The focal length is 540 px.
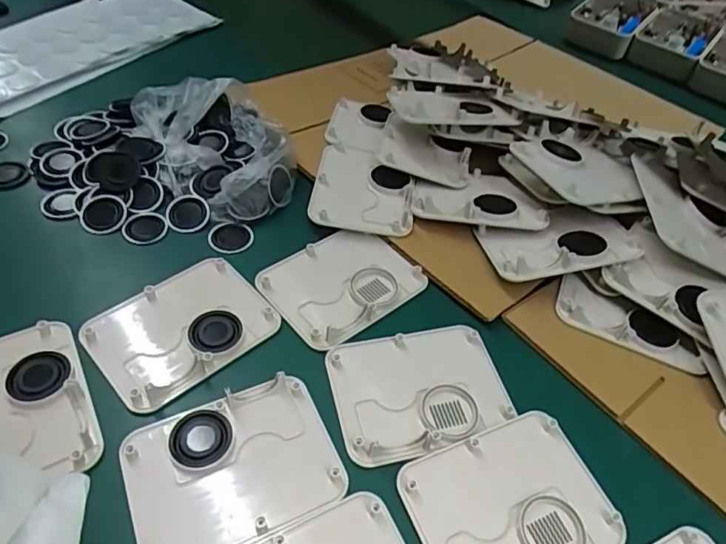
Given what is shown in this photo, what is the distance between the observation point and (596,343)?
0.438 metres

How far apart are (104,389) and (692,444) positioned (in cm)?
41.6

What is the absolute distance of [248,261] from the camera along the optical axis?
471 millimetres

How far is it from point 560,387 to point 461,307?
0.098m

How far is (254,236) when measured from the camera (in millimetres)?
496

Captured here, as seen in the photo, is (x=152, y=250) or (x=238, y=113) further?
(x=238, y=113)

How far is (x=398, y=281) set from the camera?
46.6 centimetres

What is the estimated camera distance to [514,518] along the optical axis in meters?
0.341

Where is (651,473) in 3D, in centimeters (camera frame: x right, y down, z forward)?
(19.9, 13.9, 37.1)

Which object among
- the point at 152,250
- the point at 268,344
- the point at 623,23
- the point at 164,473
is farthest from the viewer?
the point at 623,23

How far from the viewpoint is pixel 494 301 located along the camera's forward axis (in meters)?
0.456

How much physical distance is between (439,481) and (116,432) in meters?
0.214

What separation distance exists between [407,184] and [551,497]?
30.1 cm

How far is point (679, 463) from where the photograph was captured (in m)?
0.377

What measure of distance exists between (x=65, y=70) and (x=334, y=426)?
617mm

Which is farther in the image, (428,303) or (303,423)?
(428,303)

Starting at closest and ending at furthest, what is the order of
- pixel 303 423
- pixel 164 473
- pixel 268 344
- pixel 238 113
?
pixel 164 473
pixel 303 423
pixel 268 344
pixel 238 113

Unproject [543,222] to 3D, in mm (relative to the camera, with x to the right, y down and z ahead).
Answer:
(164, -45, 488)

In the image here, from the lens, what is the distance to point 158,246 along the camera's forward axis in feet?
1.584

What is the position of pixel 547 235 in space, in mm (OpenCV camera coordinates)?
(165, -33, 482)

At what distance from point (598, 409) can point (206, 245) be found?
13.84 inches

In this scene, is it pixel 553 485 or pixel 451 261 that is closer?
pixel 553 485

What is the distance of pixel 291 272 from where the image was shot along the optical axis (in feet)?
1.532
